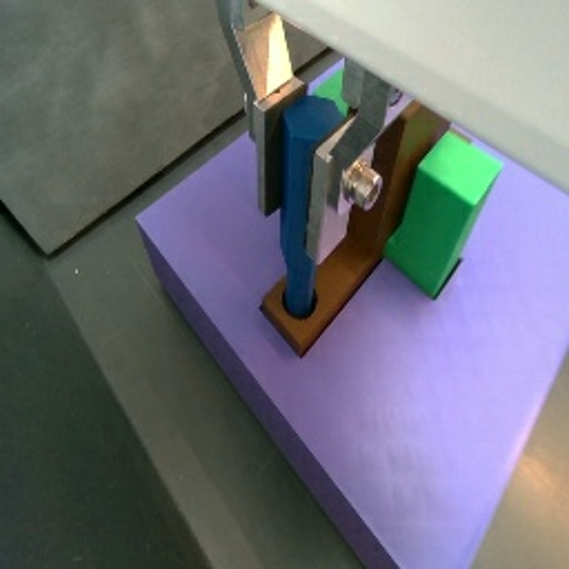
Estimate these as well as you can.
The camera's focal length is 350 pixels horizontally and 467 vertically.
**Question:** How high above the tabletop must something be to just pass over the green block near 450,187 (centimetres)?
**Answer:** It reaches 10.9 centimetres.

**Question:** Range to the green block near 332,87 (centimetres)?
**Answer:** It's 20.0 centimetres away.

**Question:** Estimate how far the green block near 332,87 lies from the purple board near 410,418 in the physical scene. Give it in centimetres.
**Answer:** roughly 14.2 centimetres

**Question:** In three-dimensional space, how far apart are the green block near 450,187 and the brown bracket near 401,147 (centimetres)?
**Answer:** Just about 3.0 centimetres.

